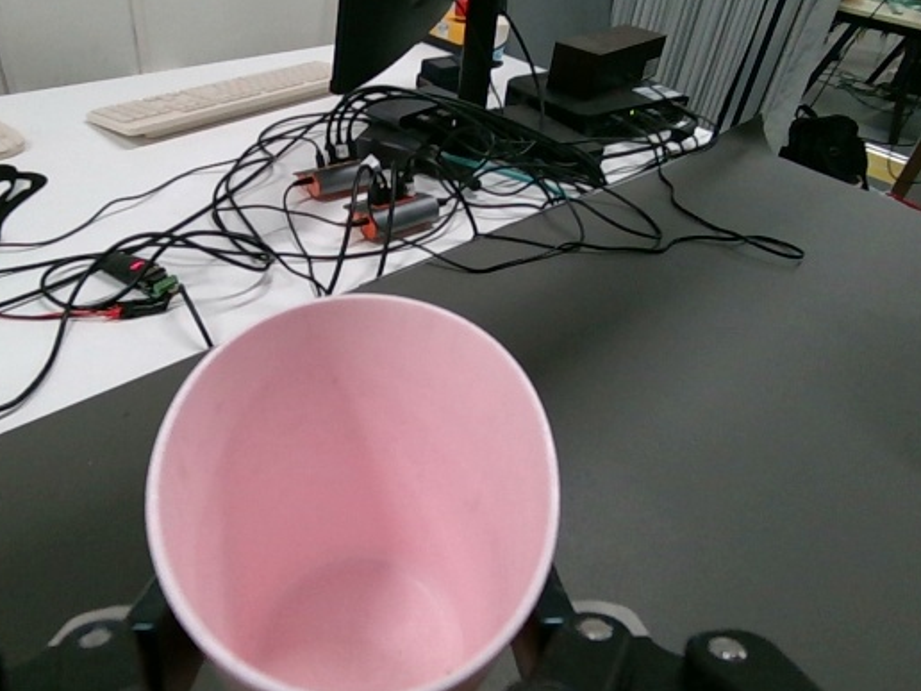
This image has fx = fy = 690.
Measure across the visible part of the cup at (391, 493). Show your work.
True span ≈ 7.0 cm
Opposite edges: (193, 639), (533, 389)
Span in the image = √((533 − 193)² + (639 − 389)²) = 422 px
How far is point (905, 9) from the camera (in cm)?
226.1
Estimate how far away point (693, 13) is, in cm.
209.3
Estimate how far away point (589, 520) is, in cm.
48.4
